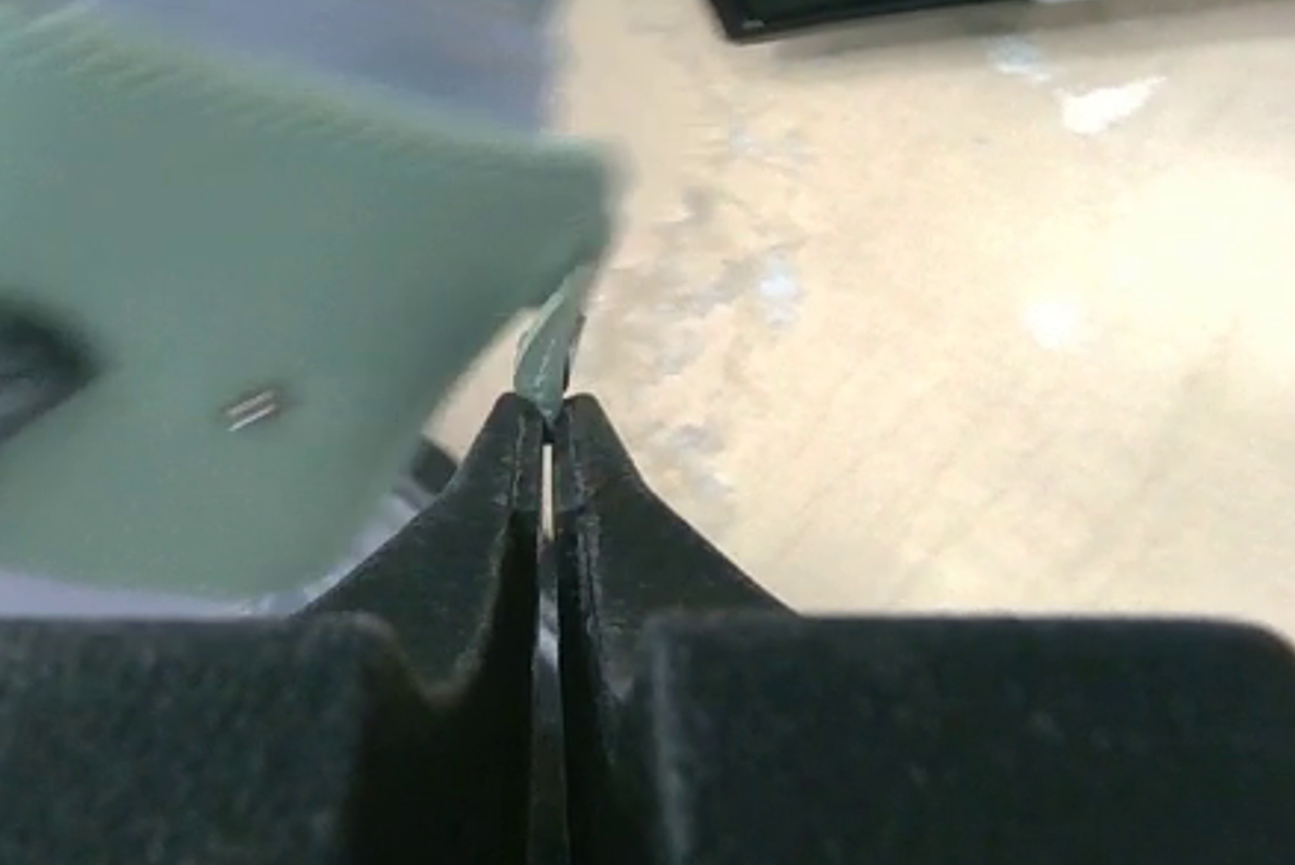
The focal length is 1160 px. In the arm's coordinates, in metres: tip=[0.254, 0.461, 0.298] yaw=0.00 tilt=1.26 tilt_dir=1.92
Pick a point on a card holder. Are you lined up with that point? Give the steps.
Card holder: at (187, 252)
Where the gripper would land if lowered vertically: (1236, 488)
Error right in the image ≈ -0.003 m
Error up in the image ≈ 0.014 m
Image right, in the arm's axes = (cos(yaw), sin(yaw)) = (cos(0.00), sin(0.00)) = (1.000, 0.000)
Image up, in the arm's axes = (-sin(yaw), cos(yaw)) = (0.000, 1.000)
Move = error right × image right + error up × image up = -0.003 × (1.000, 0.000) + 0.014 × (0.000, 1.000) = (-0.003, 0.014) m
New position = tip + move = (0.254, 0.461) + (-0.003, 0.014) = (0.251, 0.475) m
Distance to move = √((-0.003)² + 0.014²) = 0.014 m
Lined up (within 0.02 m)? 0.014 < 0.02, so yes
